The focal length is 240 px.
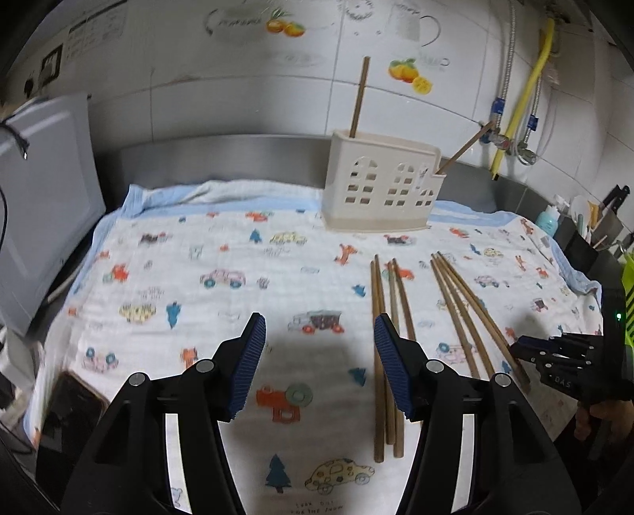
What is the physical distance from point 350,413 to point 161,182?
46.4 centimetres

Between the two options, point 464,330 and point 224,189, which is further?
point 224,189

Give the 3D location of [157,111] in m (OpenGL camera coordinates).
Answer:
(-0.294, 0.261, -0.311)

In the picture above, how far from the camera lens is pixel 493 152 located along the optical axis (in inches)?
18.66

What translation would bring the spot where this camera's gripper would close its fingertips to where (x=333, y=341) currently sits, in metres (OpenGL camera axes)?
(0.013, -0.046, -0.091)

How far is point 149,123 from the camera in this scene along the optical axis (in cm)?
31.9

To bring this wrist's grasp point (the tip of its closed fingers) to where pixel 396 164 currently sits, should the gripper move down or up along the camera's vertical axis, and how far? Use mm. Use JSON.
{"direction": "up", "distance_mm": 161}

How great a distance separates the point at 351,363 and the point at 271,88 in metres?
0.421

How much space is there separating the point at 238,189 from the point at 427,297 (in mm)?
338

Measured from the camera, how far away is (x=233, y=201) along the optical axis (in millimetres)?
396

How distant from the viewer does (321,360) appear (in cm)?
20.5

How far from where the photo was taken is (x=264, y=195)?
0.407 metres

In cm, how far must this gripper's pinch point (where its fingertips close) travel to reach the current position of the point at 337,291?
14.5

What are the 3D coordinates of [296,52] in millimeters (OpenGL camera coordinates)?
(-39, 341, -303)

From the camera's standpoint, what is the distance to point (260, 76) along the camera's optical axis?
0.321m

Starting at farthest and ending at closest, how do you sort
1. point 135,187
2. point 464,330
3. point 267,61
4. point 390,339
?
point 135,187
point 267,61
point 464,330
point 390,339

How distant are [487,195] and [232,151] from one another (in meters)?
0.622

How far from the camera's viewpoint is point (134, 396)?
1.98 inches

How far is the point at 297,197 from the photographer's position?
0.421m

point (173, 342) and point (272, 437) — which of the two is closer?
point (272, 437)

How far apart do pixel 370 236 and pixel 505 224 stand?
1.438ft

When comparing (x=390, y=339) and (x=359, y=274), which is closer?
(x=390, y=339)

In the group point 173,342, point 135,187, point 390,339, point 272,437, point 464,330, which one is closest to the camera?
point 390,339

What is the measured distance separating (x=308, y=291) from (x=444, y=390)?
0.697 ft

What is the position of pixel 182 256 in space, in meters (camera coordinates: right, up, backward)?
(-0.177, -0.001, -0.281)

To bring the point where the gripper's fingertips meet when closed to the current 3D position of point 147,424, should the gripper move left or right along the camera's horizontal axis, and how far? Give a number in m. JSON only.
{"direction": "left", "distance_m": 0.050}

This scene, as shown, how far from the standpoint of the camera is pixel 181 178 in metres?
0.379
